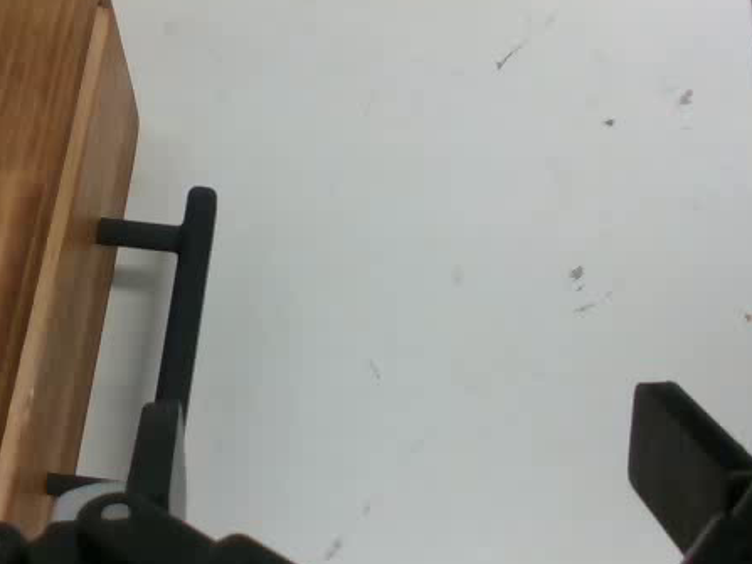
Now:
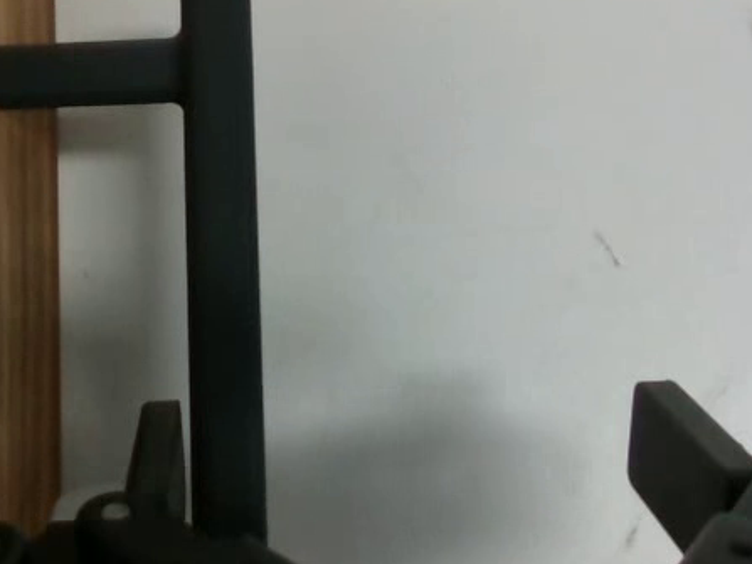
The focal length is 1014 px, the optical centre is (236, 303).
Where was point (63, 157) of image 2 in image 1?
[114, 282]
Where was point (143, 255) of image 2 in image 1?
[144, 339]
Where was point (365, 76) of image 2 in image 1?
[268, 272]
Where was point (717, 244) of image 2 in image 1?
[425, 374]
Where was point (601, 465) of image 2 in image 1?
[355, 470]
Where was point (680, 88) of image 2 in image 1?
[417, 300]
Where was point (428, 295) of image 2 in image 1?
[283, 378]
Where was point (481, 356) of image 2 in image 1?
[305, 410]
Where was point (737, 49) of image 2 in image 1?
[446, 287]
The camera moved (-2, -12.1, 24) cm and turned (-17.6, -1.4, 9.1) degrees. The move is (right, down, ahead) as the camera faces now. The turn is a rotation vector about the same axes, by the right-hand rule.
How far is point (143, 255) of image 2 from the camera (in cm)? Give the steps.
Match in image 1: (144, 339)
Lens distortion: small
With the camera's turn undone = (144, 339) rotated by (17.6, 1.4, -9.1) degrees = (148, 35)
Disparity in y = 35 - 255 = -220 px
Pixels from centre = 35 - 303 = -268 px
Depth = (focal length * move down - pixels from centre * move ahead) / disparity = (1014 * (-12.1) - (-268) * 24) / (-220) = (-12269.4 - (-6432)) / (-220) = -5837.4 / (-220) = 26.5 cm
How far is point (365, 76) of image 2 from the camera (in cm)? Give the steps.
Match in image 1: (268, 272)
Lens distortion: small
With the camera's turn undone = (268, 272) rotated by (17.6, 1.4, -9.1) degrees = (264, -59)
Disparity in y = -59 - 76 = -135 px
Pixels from centre = -59 - 303 = -362 px
Depth = (focal length * move down - pixels from centre * move ahead) / disparity = (1014 * (-12.1) - (-362) * 24) / (-135) = (-12269.4 - (-8688)) / (-135) = -3581.4 / (-135) = 26.5 cm
